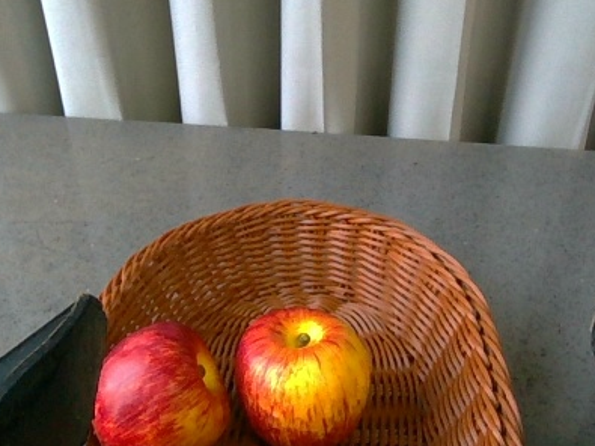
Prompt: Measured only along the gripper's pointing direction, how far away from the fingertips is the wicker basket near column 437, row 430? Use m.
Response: 0.138

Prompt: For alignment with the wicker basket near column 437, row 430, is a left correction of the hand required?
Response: no

